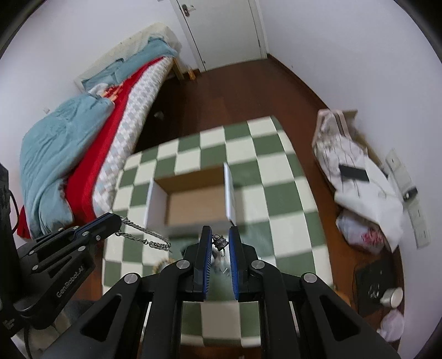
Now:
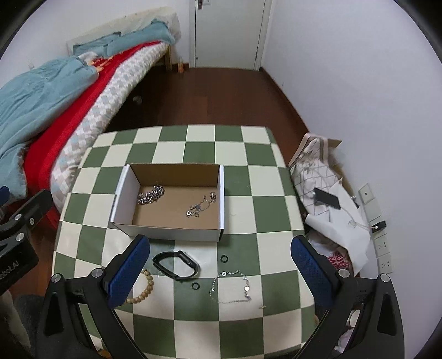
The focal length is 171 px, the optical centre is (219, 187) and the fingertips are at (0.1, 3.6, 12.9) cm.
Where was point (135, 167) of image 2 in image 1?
[158, 181]
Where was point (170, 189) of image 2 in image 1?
[190, 192]
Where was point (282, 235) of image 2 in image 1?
[294, 217]
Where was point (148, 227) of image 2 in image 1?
[175, 227]
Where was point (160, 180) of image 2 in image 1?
[181, 187]
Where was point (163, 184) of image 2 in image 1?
[184, 189]
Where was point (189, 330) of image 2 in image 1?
[213, 310]
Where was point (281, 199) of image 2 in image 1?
[292, 183]
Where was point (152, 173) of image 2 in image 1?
[172, 183]
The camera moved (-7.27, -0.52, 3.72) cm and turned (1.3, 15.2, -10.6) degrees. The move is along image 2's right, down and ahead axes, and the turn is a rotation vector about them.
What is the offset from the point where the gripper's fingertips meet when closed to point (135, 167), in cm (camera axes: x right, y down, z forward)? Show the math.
In image 1: (158, 181)
Lens distortion: too large to triangulate
Depth by eye: about 29.1 cm
Right of the camera: about -15.9 cm
Down from the camera: about -3.7 cm
Offset = (right, down, depth) - fingertips = (-15.9, -3.7, 29.1) - (0.1, 3.6, 12.9) = (-16.0, -7.3, 16.2) cm
If I closed now, would that point be between the fingertips? no
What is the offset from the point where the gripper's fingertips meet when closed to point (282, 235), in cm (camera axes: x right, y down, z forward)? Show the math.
In image 1: (294, 217)
Lens distortion: small
Corrected for the turn = (294, 217) rotated by (-1.3, -15.2, 10.6) degrees = (238, 227)
Disparity in x = 238 - 282 = -44 px
Pixels from centre = 238 - 219 = 19 px
Depth = (focal length * move right - pixels from centre * move ahead) / disparity = (171 * (-7.27) - 19 * 3.72) / (-44) = (-1243.17 - 70.68) / (-44) = -1313.85 / (-44) = 29.9 cm
Right of the camera: about 11.9 cm
Down from the camera: about 9.0 cm
Offset = (right, down, depth) - fingertips = (11.9, 9.0, 29.9) - (0.1, 3.6, 12.9) = (11.8, 5.4, 17.0) cm
If I closed now, would that point be between the fingertips? no
